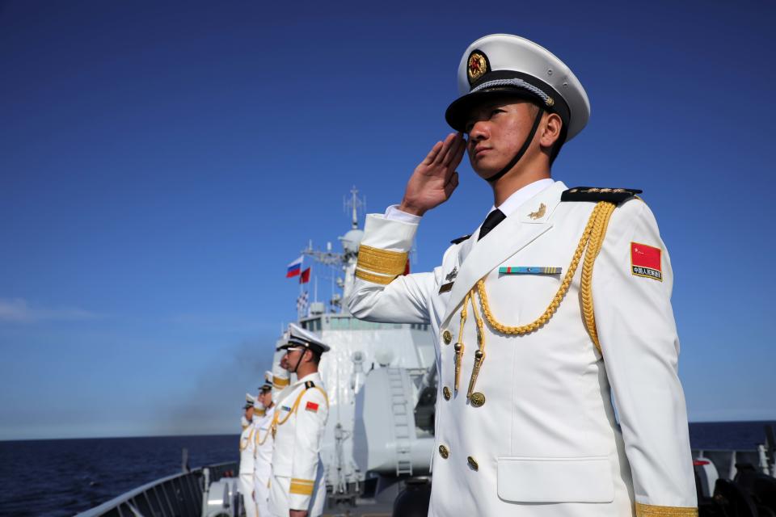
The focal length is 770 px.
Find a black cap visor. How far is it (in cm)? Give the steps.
Pixel: (503, 90)
Edge pixels: (448, 107), (556, 91)
Span in the image = sqrt((556 - 448)**2 + (107 - 91)**2) = 109 px
Physical span ~ 24.0 cm
Distance from the camera = focal length * physical span / span in the image = 770 * 24.0 / 109 = 169.5 cm
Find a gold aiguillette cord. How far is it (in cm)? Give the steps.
Pixel: (479, 347)
Edge pixels: (470, 399), (474, 290)
Span in the image = sqrt((474 - 470)**2 + (399 - 290)**2) = 109 px
Physical span ~ 21.4 cm
Distance from the camera = focal length * physical span / span in the image = 770 * 21.4 / 109 = 151.2 cm
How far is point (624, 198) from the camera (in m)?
1.498
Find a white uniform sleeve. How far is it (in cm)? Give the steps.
Pixel: (306, 447)
Edge pixels: (298, 509), (316, 388)
Span in the image = sqrt((316 - 298)**2 + (509 - 388)**2) = 122 px
Physical span ~ 57.0 cm
Distance from the camera = focal length * physical span / span in the image = 770 * 57.0 / 122 = 359.8 cm
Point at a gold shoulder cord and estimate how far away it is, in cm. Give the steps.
Pixel: (588, 313)
Edge pixels: (455, 371), (615, 206)
Span in the image = sqrt((615 - 455)**2 + (371 - 206)**2) = 230 px
Physical span ~ 44.0 cm
Distance from the camera = focal length * physical span / span in the image = 770 * 44.0 / 230 = 147.3 cm
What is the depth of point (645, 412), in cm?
134.2
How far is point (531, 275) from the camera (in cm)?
152.0
